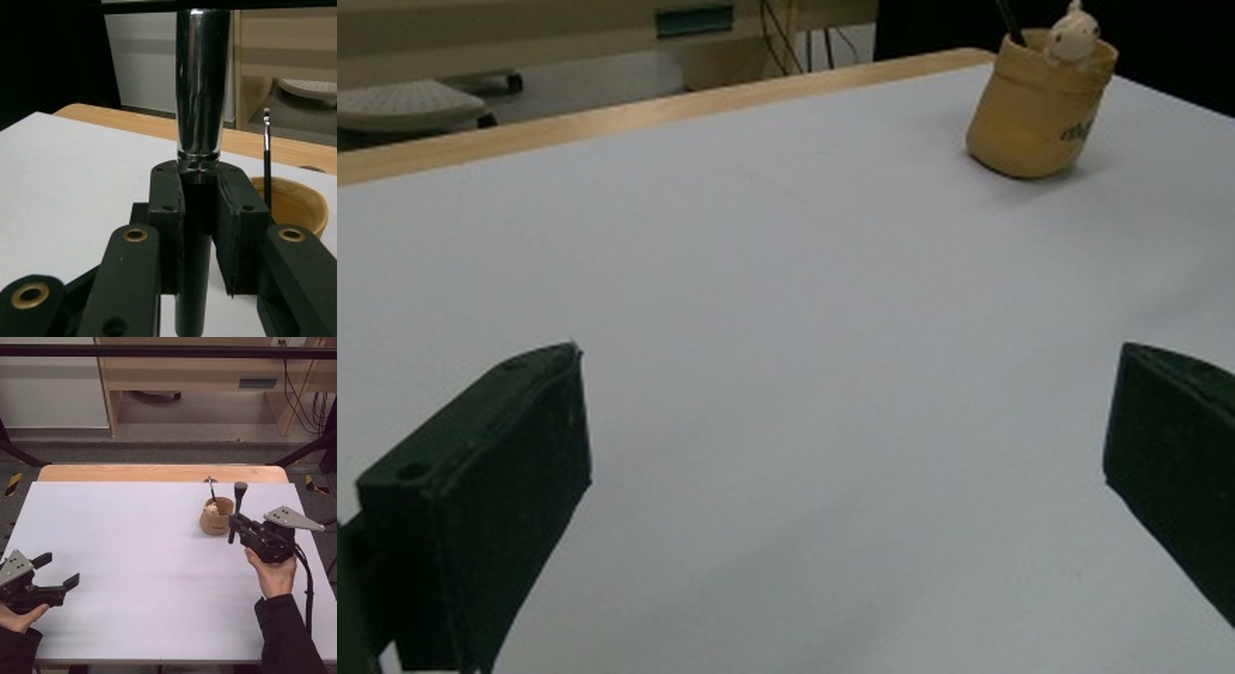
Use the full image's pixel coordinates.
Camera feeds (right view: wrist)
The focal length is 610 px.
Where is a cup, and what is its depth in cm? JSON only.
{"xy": [1036, 119], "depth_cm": 38.3}
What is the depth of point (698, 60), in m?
1.97
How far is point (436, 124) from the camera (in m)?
1.61
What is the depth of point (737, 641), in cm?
17.2
